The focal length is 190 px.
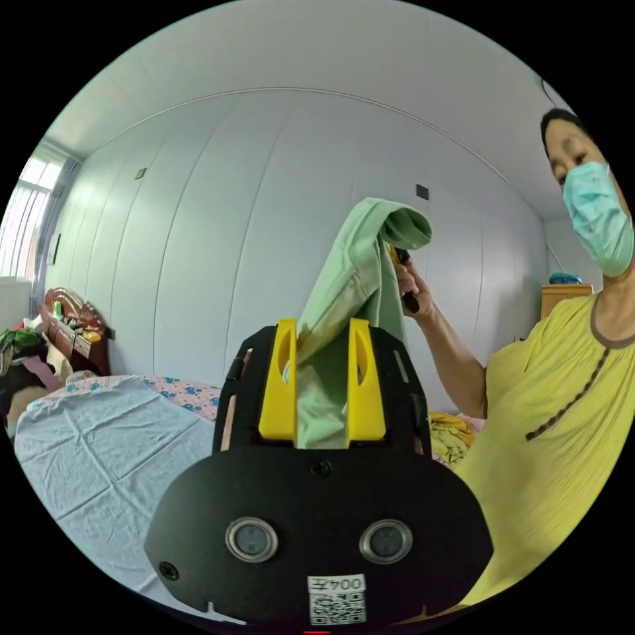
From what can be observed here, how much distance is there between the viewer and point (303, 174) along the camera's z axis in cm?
116.2

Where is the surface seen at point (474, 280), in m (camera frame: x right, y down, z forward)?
(1.411, -0.385, 1.355)

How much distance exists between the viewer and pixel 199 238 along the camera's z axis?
112.1 cm

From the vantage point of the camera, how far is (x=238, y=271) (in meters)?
1.24

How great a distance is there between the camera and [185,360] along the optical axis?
4.262 feet

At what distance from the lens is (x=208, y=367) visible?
135.4 cm

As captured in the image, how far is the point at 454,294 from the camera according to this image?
1.36 m

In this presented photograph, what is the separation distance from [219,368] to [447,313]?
1974mm

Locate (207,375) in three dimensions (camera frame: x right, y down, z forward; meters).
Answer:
(-0.958, 0.442, 1.362)

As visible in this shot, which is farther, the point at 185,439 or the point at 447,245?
the point at 447,245

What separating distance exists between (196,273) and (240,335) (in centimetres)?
58.5

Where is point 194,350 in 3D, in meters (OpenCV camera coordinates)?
(-1.035, 0.229, 1.304)

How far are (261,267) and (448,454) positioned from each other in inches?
81.76

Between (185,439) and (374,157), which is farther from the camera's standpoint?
(374,157)

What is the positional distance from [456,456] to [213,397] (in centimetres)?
204.2

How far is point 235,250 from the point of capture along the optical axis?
4.024 ft

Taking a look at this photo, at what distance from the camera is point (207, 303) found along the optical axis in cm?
126.5

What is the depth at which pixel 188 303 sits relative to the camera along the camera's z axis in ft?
4.04

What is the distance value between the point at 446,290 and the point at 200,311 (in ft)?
6.56

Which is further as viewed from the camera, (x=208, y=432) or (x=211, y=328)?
(x=211, y=328)

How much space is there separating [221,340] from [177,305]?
18.25 inches
